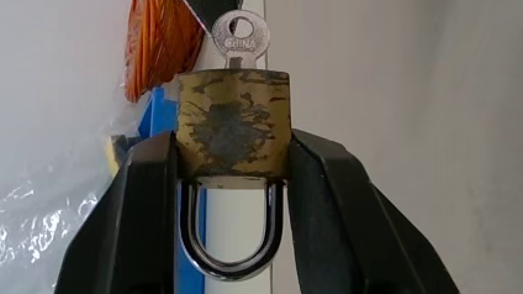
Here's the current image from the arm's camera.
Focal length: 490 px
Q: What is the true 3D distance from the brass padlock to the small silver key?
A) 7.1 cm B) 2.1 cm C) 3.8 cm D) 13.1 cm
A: B)
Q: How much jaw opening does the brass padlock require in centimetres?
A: 2.1 cm
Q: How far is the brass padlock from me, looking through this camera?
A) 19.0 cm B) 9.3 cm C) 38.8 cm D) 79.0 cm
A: B)
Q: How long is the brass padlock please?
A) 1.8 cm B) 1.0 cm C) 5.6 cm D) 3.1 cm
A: C)
